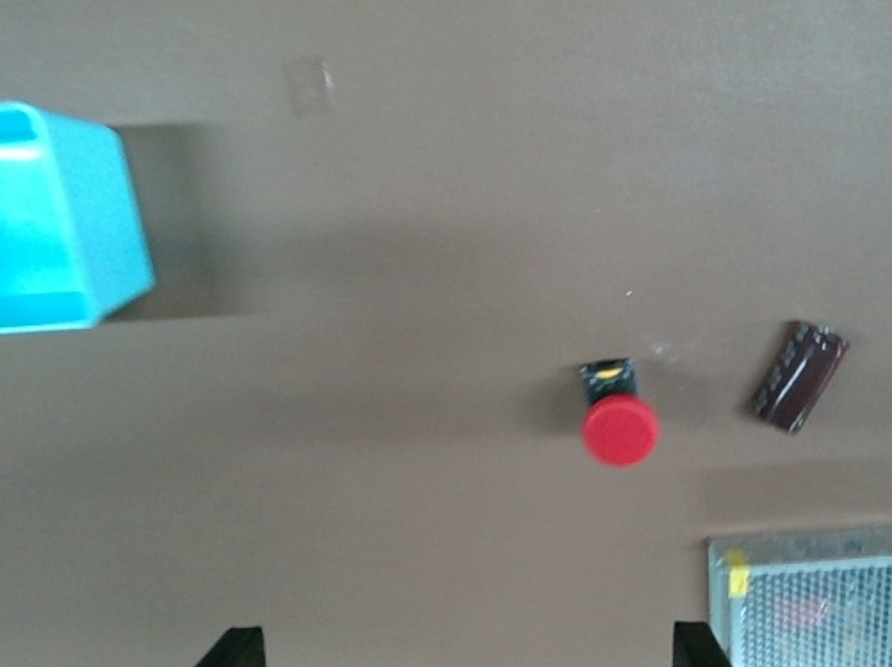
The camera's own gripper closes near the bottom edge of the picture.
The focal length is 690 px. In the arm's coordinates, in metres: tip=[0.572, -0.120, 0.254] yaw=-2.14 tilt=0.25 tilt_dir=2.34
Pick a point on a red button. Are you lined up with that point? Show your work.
Red button: pixel (620, 429)
Spot straight below the gripper: (524, 340)
Error right in the image: about 0.052 m
Error up in the image: about -0.025 m
Image right, in the arm's axes = (cos(yaw), sin(yaw)) = (cos(-2.14), sin(-2.14)) = (-0.539, -0.842)
Image up, in the arm's axes = (-sin(yaw), cos(yaw)) = (0.842, -0.539)
Move = error right * image right + error up * image up = 0.052 * (-0.539, -0.842) + (-0.025) * (0.842, -0.539) = (-0.049, -0.030) m
New position = tip + move = (0.572, -0.120) + (-0.049, -0.030) = (0.523, -0.150) m
Length of the move = sqrt((-0.049)^2 + (-0.030)^2) = 0.057 m
Lined up (within 0.02 m)? 0.057 >= 0.02, so no
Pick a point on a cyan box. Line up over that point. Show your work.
Cyan box: pixel (41, 230)
Spot straight below the gripper: (524, 340)
Error right in the image: about -0.286 m
Error up in the image: about 0.070 m
Image right, in the arm's axes = (cos(yaw), sin(yaw)) = (cos(-2.14), sin(-2.14)) = (-0.539, -0.842)
Image up, in the arm's axes = (-sin(yaw), cos(yaw)) = (0.842, -0.539)
Move = error right * image right + error up * image up = -0.286 * (-0.539, -0.842) + 0.070 * (0.842, -0.539) = (0.213, 0.203) m
New position = tip + move = (0.572, -0.120) + (0.213, 0.203) = (0.785, 0.083) m
Length of the move = sqrt(0.213^2 + 0.203^2) = 0.294 m
Lined up already (within 0.02 m)? 0.294 >= 0.02, so no
